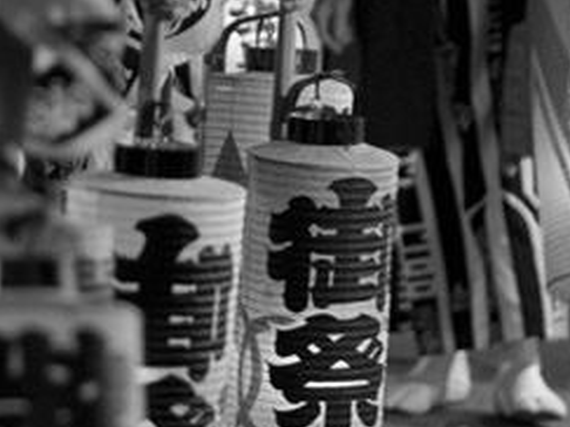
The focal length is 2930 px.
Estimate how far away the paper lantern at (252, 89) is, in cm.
561.7
